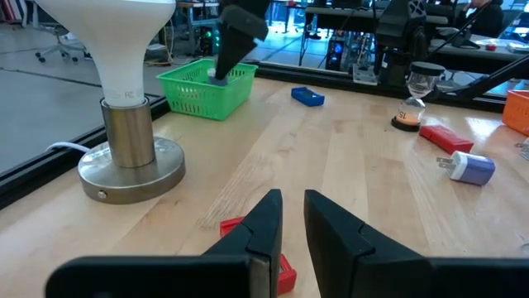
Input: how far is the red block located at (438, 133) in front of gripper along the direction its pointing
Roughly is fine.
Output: ~270 mm.
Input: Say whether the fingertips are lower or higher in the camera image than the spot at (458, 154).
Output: Lower.
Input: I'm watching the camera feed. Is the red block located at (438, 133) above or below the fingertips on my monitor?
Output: Above.
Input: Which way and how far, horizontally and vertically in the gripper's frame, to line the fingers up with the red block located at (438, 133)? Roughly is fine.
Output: 234 mm right and 49 mm down.
